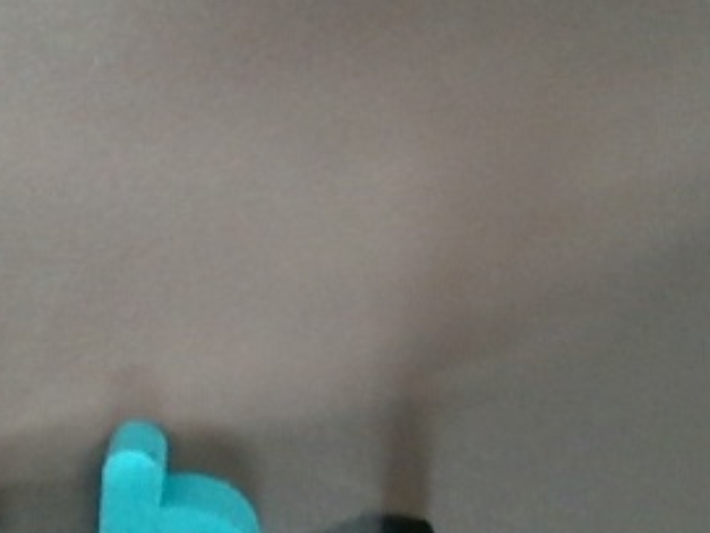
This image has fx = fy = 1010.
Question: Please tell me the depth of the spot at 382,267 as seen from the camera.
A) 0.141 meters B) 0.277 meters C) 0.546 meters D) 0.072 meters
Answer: A

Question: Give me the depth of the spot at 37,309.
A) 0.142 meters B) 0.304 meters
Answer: A

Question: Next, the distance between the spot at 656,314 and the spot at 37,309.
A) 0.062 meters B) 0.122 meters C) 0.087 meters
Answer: C

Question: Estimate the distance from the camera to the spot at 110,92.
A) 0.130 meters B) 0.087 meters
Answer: A

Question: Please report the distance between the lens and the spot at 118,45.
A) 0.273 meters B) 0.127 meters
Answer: B

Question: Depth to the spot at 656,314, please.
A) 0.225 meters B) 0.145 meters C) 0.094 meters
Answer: B

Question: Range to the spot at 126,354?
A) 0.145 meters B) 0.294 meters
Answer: A

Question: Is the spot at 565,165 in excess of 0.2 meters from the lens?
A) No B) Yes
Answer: A

